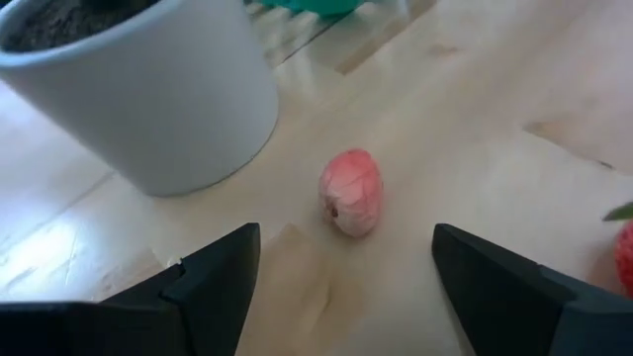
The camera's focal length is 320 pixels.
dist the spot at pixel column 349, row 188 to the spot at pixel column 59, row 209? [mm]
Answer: Approx. 150 millimeters
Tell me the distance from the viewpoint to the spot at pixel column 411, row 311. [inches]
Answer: Approx. 4.0 inches
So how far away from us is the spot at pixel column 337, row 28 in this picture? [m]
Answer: Approx. 0.208 meters
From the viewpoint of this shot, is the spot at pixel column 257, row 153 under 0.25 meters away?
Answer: Yes
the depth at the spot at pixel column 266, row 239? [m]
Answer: Approx. 0.126 meters
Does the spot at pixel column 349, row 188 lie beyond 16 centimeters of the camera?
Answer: No
